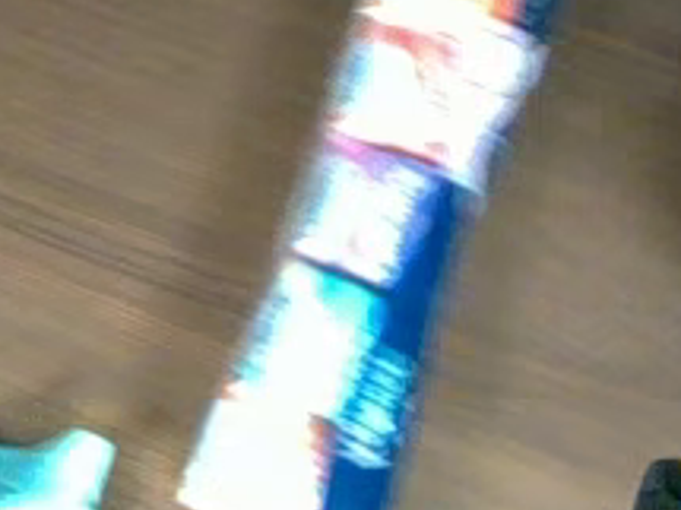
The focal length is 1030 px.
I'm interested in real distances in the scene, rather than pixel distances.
[INFO] direct distance pixel column 223, row 232–pixel column 517, row 153: 5.5 inches
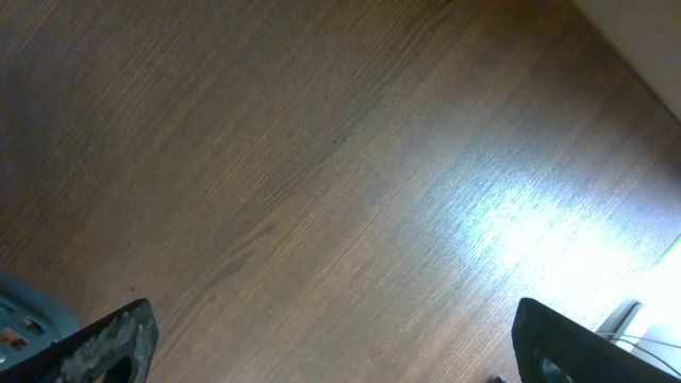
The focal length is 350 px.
[INFO] direct distance pixel column 49, row 76–pixel column 446, row 206: 15.9 inches
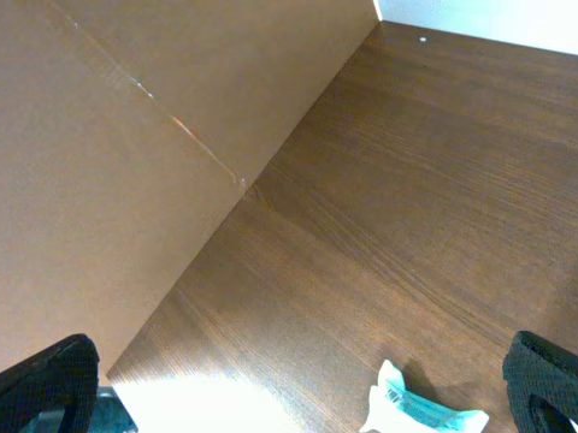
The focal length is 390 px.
[INFO] direct distance pixel column 107, row 28–pixel column 525, row 413: 20.5 inches
